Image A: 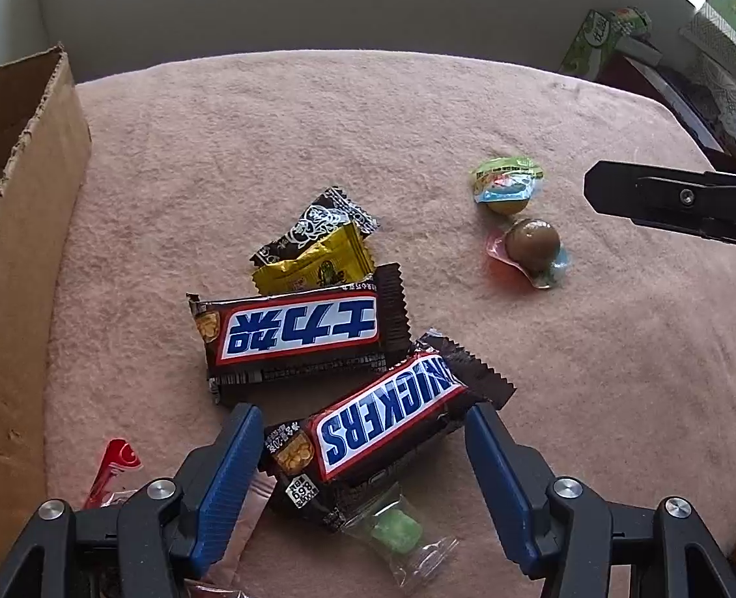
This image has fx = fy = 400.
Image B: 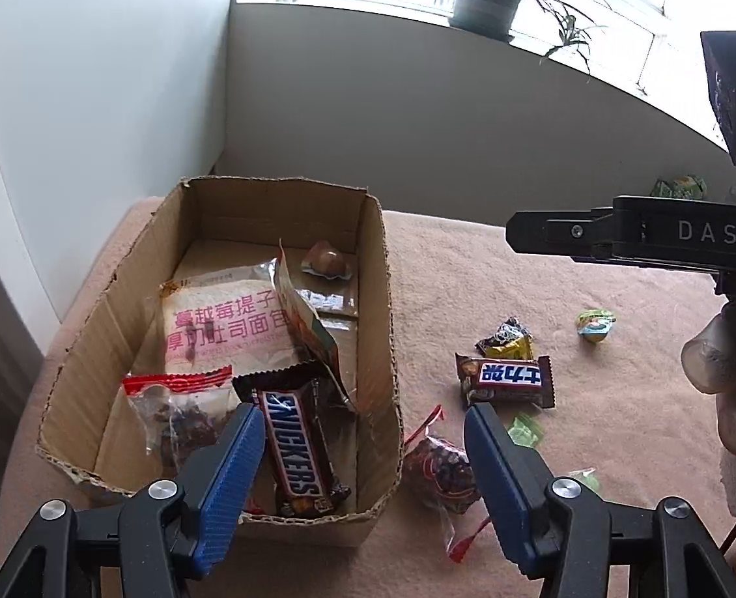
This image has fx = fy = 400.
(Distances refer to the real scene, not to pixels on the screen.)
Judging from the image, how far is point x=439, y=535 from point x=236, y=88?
Looks like 804mm.
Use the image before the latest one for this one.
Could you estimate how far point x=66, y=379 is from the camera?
Close to 118mm.
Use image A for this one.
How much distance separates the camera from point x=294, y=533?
About 112mm from the camera.
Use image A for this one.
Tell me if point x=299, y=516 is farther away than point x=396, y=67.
No
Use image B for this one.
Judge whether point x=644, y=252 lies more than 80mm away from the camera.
Yes
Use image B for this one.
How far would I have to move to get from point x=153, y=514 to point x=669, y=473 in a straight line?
Just about 345mm.
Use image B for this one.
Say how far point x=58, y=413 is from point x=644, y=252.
I get 252mm.
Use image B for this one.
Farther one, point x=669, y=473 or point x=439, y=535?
Point x=669, y=473, I'd say.
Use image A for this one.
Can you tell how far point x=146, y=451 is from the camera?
I'd say 114mm.
